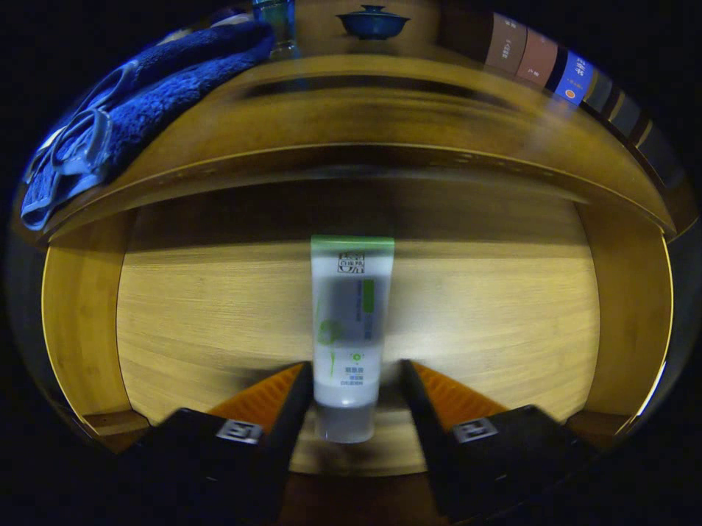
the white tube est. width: 3.9 cm
